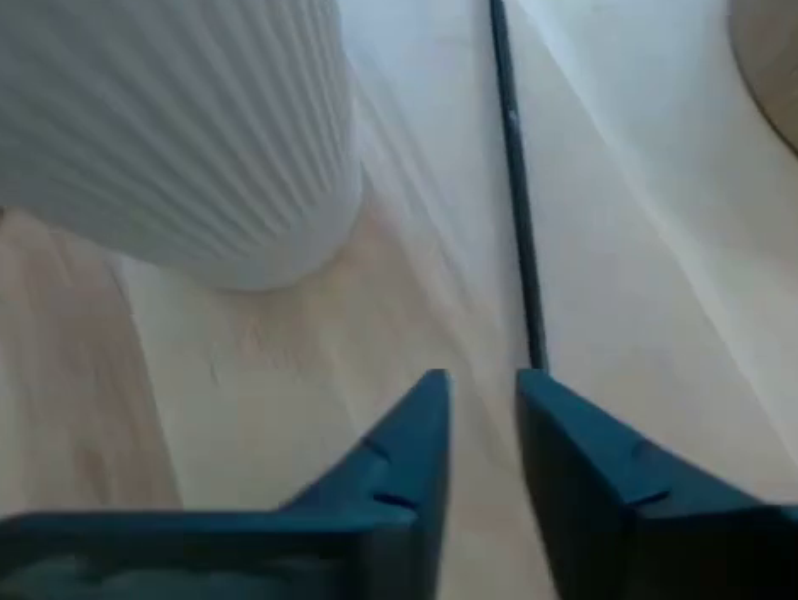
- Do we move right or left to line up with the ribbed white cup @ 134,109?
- left
